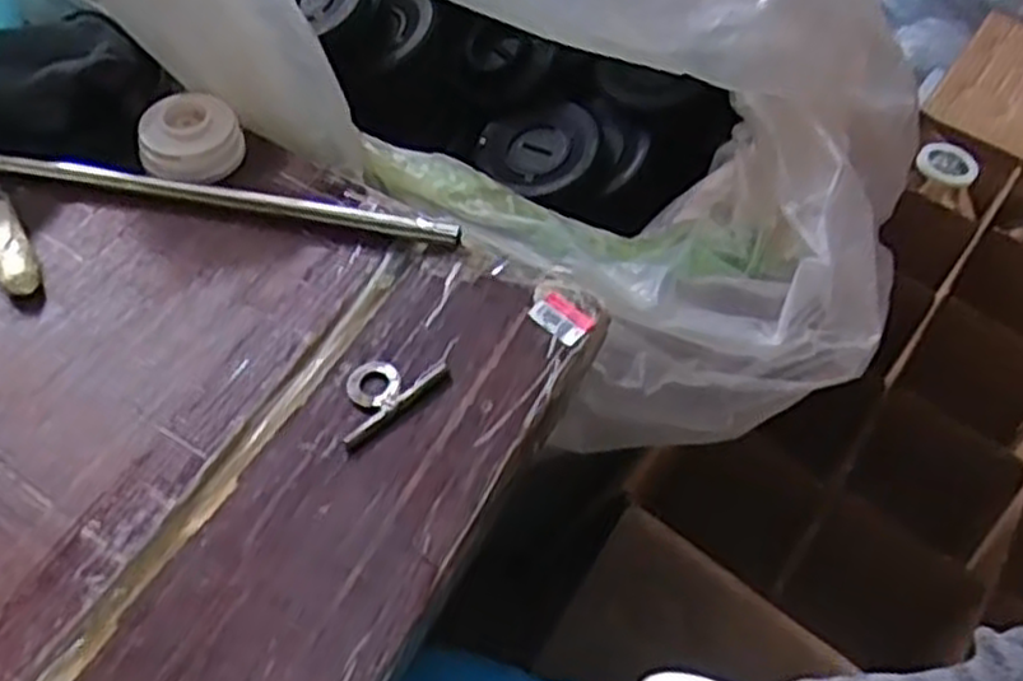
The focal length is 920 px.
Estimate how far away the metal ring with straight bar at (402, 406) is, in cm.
51.0
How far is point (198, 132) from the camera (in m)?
0.596
